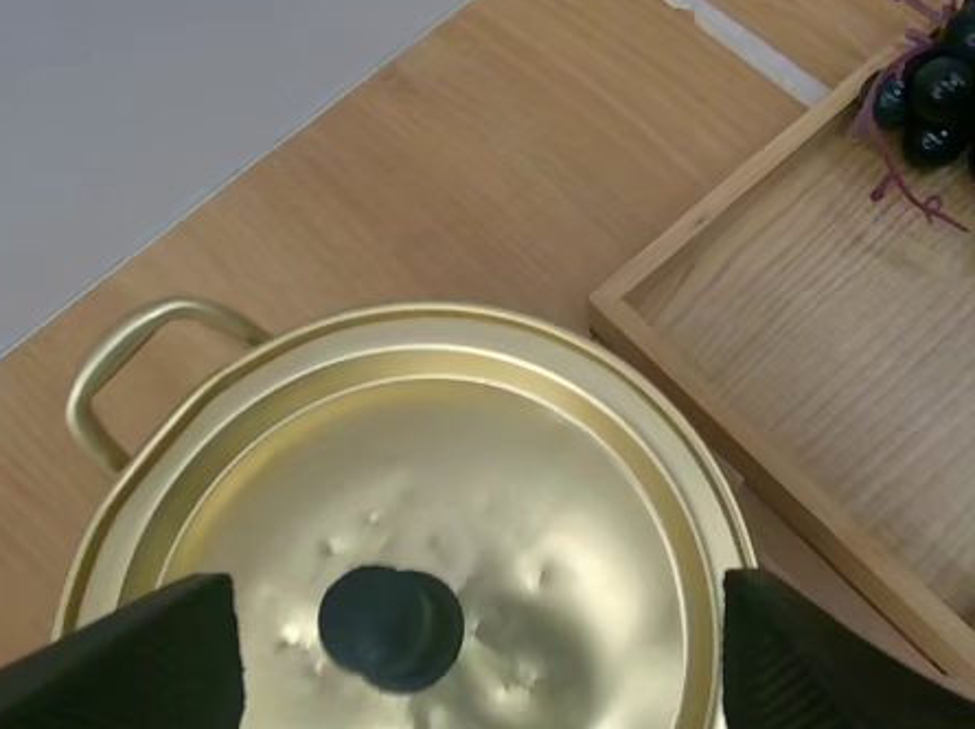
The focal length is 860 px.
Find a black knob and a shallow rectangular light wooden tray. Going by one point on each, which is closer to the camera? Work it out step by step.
Black knob: pixel (391, 625), depth ≈ 17.5 cm
Shallow rectangular light wooden tray: pixel (951, 406), depth ≈ 27.4 cm
Compare the depths: 17.5 < 27.4
Closer: black knob
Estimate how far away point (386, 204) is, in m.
0.33
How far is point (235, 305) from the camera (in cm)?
31.9
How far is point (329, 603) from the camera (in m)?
0.18
